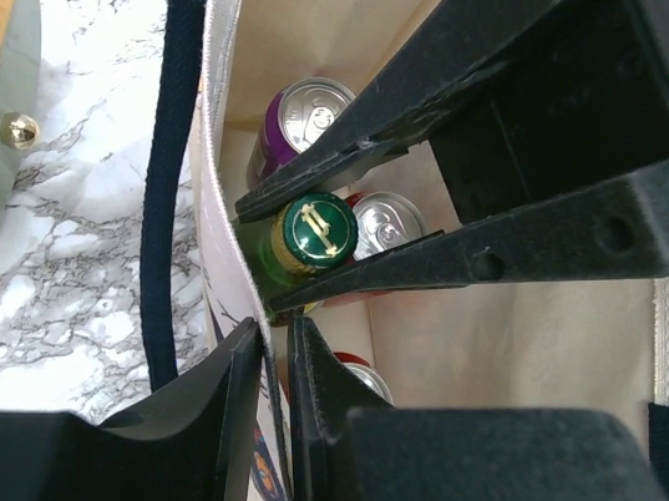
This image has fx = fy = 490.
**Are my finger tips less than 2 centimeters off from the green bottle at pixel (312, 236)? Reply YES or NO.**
NO

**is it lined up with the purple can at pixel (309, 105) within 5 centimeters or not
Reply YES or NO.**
YES

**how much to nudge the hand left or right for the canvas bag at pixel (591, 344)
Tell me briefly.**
15.9 centimeters to the right, more or less.

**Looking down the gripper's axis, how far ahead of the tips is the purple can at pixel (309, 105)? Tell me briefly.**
17.9 centimeters from the fingertips.

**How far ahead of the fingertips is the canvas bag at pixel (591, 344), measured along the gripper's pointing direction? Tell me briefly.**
Still 4.7 centimeters.

